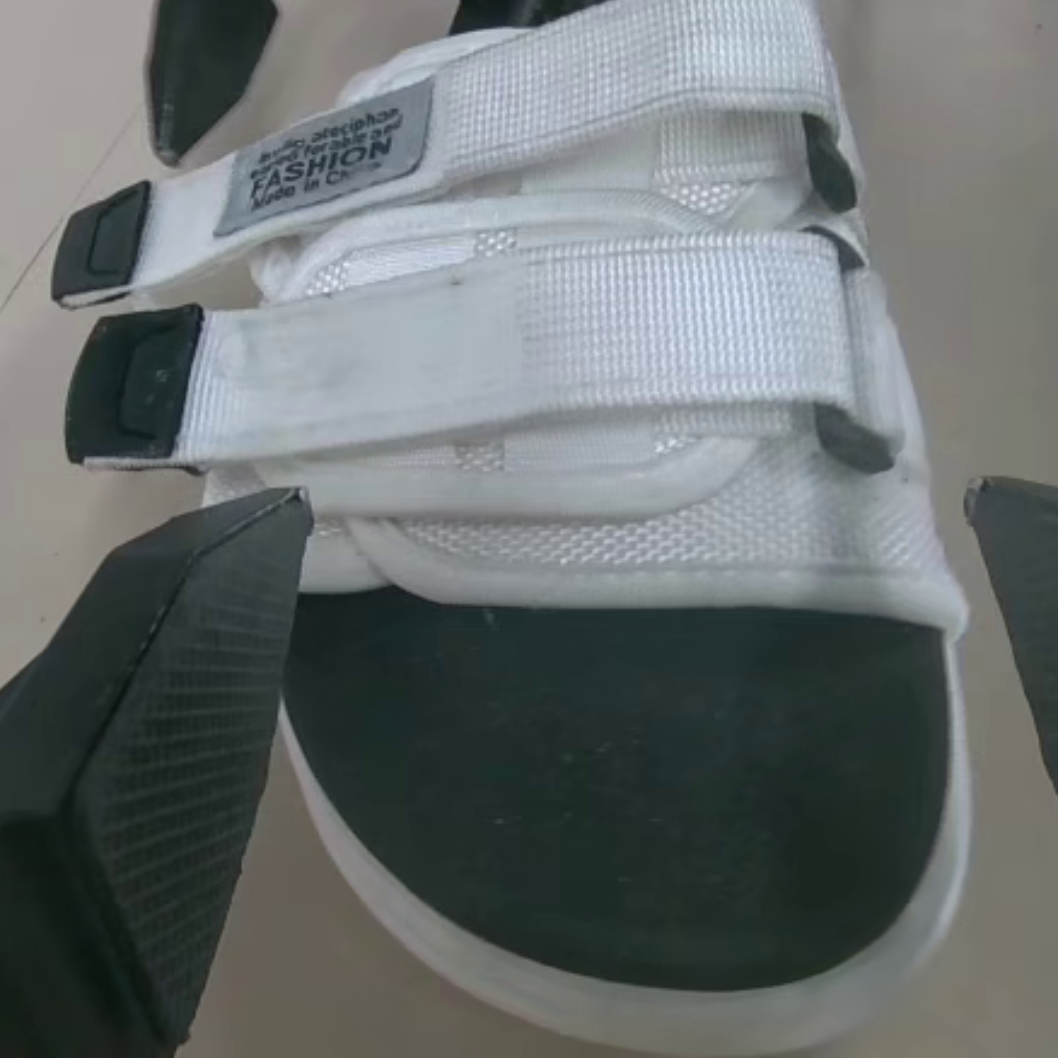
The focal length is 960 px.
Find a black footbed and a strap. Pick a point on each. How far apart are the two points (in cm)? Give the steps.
Black footbed: at (643, 798), depth ≈ 10.4 cm
Strap: at (701, 320), depth ≈ 10.8 cm
Gap across the image ≈ 5.3 cm
Depth gap = 10.8 - 10.4 = 0.4 cm
Distance = sqrt(gap across the image^2 + depth gap^2) = sqrt(5.3^2 + 0.4^2) = 5.3 cm
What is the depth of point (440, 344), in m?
0.12
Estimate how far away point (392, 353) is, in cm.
11.9
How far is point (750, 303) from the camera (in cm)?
10.8
